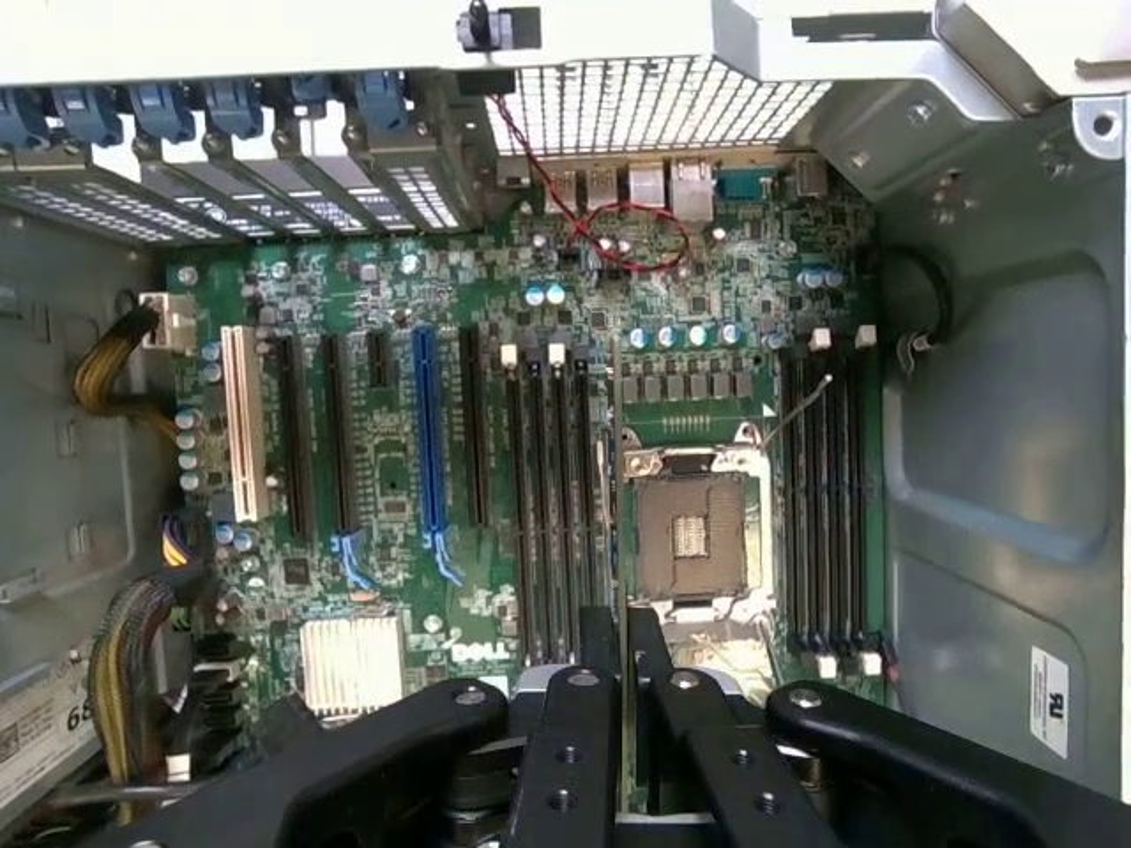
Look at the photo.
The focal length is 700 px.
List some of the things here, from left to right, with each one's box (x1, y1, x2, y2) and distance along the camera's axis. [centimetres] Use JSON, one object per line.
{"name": "blue plastic latch", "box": [51, 87, 124, 147], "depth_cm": 18.8}
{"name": "black yellow cable bundle", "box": [74, 306, 177, 438], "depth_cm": 24.6}
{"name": "black yellow cable bundle", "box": [88, 562, 203, 823], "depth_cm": 24.1}
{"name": "blue plastic latch", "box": [129, 83, 196, 143], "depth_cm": 18.7}
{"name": "green computer motherboard", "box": [168, 187, 884, 721], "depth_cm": 31.9}
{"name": "blue plastic latch", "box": [205, 80, 263, 140], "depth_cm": 18.8}
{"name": "white expansion slot", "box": [221, 327, 269, 521], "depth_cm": 30.0}
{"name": "black memory slot", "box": [274, 336, 315, 541], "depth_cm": 30.9}
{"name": "blue plastic latch", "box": [290, 74, 330, 106], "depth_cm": 19.4}
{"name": "black memory slot", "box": [322, 336, 361, 535], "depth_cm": 30.7}
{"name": "blue plastic latch", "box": [350, 71, 408, 132], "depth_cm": 18.9}
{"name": "black memory slot", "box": [458, 325, 490, 526], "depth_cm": 30.7}
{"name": "black memory slot", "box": [505, 371, 544, 664], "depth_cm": 32.2}
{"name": "black memory slot", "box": [527, 359, 567, 662], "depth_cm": 32.0}
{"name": "black memory slot", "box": [551, 364, 580, 657], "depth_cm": 31.3}
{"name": "black memory slot", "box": [573, 357, 601, 606], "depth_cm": 31.4}
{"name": "black memory slot", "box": [799, 360, 825, 648], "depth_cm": 31.6}
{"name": "black memory slot", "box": [845, 353, 868, 640], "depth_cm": 31.6}

